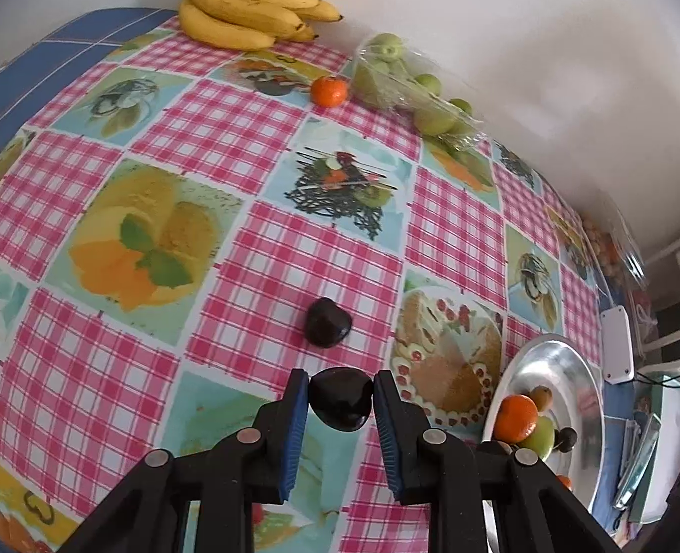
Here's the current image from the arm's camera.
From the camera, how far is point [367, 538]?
14.4 centimetres
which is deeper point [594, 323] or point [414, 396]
point [594, 323]
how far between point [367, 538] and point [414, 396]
10.6 centimetres
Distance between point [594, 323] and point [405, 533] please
40.9 centimetres
